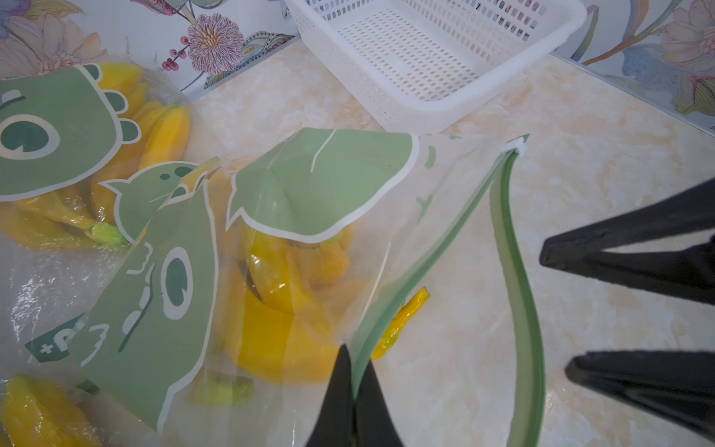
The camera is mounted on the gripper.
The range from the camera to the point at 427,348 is 239 mm.
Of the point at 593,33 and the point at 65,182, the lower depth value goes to the point at 65,182.
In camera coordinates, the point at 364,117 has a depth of 361 mm.
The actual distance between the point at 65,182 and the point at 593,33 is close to 747 mm.
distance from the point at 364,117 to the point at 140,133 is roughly 274 mm
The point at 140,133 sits 289 mm from the camera.
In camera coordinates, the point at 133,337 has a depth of 168 mm.
